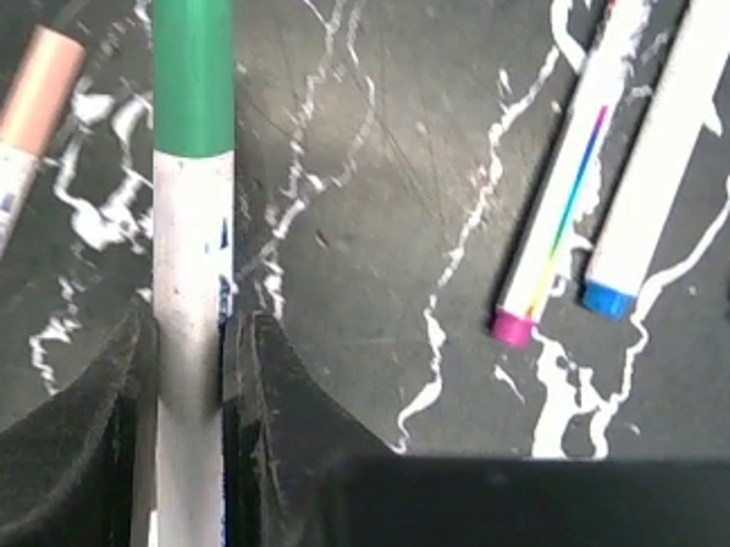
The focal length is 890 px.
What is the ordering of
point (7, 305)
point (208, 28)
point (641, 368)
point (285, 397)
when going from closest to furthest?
point (285, 397), point (208, 28), point (7, 305), point (641, 368)

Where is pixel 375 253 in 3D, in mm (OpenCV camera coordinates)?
(2, -5, 231)

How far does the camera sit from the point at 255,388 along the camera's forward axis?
105mm

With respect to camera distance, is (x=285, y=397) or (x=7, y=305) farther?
(x=7, y=305)

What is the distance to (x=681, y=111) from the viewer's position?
0.227 m

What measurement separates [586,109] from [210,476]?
0.438ft

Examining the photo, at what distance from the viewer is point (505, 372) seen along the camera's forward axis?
23.8 centimetres

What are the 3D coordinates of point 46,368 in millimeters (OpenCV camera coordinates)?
(-83, 25, 224)

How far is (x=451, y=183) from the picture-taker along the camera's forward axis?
231mm

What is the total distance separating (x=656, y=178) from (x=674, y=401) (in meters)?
0.059

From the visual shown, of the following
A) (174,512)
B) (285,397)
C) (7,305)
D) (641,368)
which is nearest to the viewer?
(285,397)

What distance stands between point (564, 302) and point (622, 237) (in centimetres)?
2.2

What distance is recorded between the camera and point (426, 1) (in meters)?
0.225

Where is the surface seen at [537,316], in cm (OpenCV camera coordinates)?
(4.2, 1.0, 22.9)

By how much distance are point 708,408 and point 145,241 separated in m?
0.152

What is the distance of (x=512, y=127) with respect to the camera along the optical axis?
0.759 feet

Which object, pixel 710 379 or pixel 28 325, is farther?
pixel 710 379

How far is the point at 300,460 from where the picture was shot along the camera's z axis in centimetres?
8.4

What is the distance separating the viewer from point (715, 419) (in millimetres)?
246

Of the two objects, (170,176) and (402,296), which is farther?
(402,296)

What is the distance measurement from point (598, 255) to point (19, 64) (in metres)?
0.155

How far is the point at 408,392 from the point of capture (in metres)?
0.236

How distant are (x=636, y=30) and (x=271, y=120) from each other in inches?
3.62
